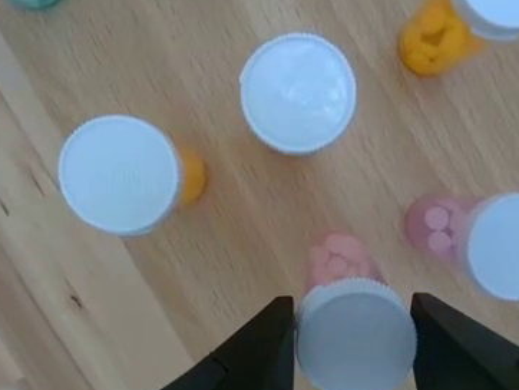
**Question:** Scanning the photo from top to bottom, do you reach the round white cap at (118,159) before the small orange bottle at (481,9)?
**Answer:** No.

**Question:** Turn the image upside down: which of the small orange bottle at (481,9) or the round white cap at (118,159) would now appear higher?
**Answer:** The round white cap.

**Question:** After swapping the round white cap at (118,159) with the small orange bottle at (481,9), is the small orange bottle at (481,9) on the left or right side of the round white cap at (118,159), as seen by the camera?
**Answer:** Left.

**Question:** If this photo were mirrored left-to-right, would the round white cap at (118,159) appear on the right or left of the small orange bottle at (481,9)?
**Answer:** Right.

